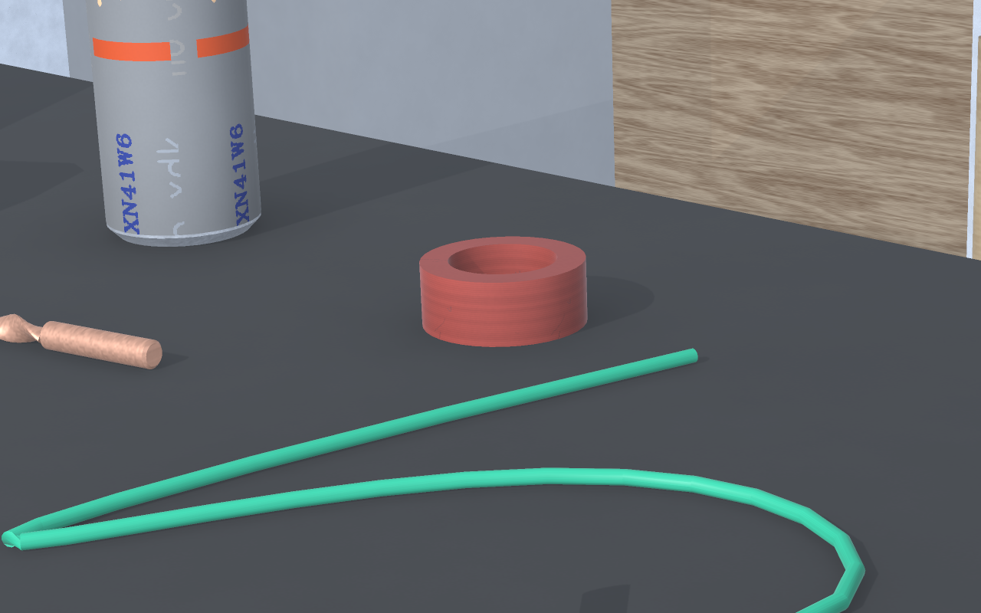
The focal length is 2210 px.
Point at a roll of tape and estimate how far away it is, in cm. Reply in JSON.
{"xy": [503, 299], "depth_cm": 62.2}
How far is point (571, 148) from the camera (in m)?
3.502
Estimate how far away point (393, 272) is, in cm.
70.3
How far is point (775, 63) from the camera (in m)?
4.068
